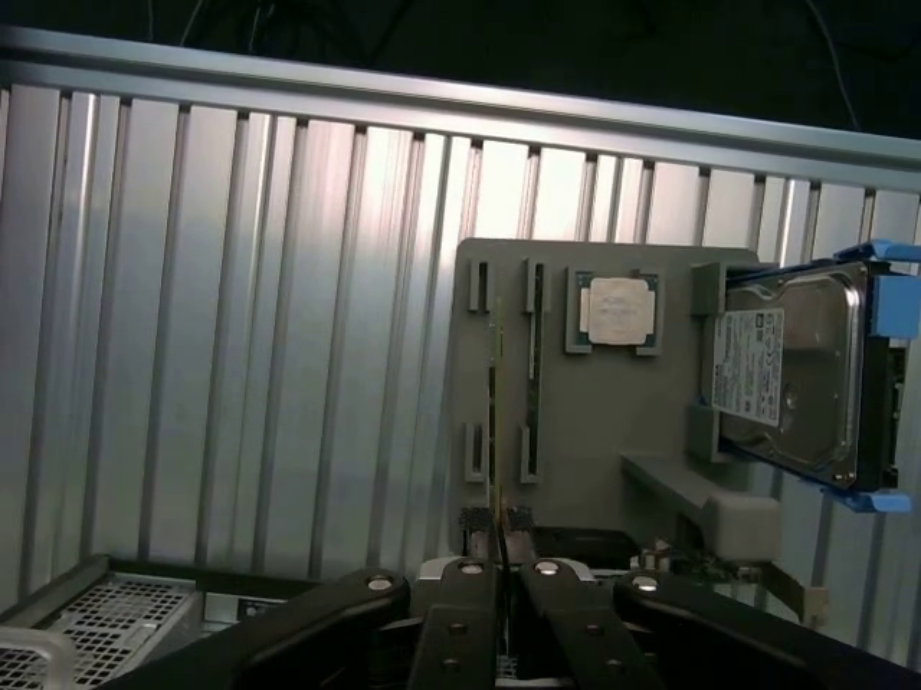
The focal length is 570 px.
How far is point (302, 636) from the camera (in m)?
0.084
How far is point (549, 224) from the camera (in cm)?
39.1
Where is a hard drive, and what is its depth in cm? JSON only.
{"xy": [808, 387], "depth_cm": 27.0}
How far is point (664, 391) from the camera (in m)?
0.387
